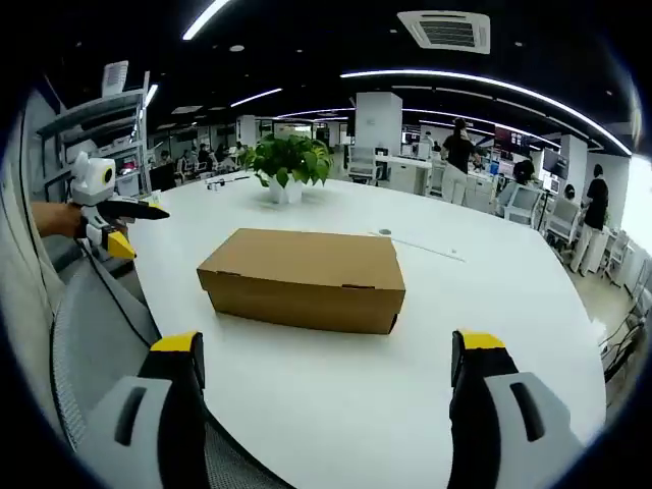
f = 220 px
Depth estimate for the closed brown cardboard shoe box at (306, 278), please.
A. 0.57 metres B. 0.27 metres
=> B
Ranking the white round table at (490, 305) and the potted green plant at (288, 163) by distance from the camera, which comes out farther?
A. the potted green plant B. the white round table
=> A
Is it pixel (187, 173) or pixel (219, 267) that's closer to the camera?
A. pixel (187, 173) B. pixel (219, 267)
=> B
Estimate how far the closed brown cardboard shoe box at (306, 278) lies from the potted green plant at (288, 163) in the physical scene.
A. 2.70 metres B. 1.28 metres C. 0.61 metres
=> C
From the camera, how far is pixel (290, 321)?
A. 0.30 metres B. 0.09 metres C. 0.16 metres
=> A
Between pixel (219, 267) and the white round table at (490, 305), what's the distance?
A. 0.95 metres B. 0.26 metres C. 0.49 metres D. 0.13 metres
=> C
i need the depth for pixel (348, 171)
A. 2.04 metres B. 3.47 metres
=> B
